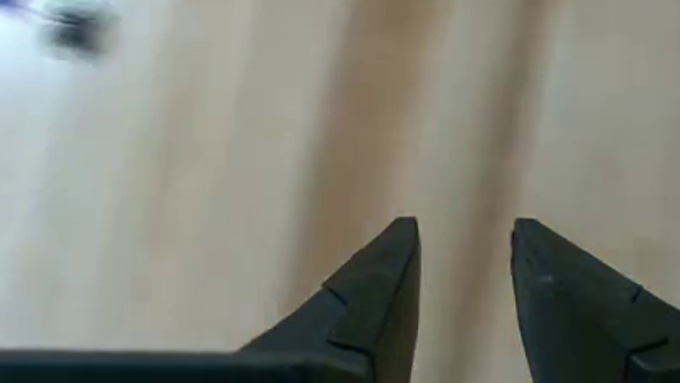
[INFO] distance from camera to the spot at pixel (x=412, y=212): 222 millimeters
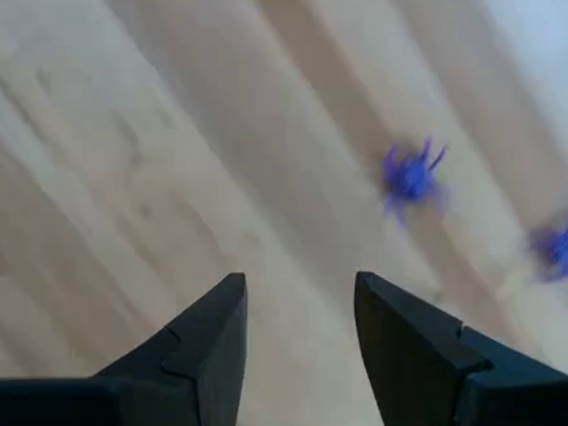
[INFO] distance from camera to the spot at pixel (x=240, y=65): 155 millimeters
